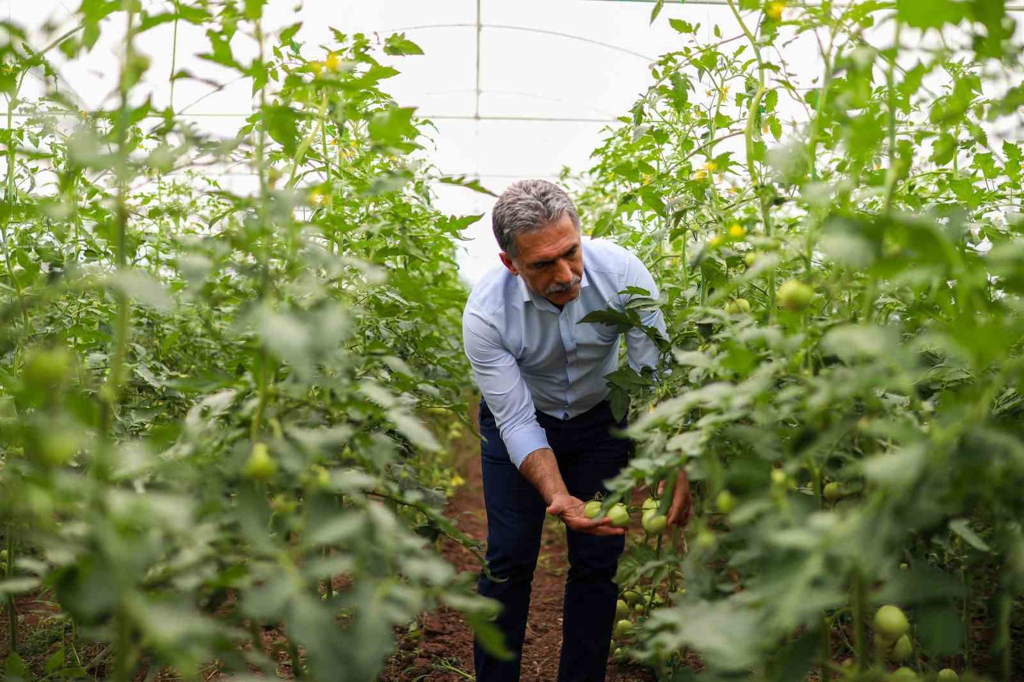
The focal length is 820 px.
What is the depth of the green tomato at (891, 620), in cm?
116.2
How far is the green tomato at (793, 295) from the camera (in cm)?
112.5
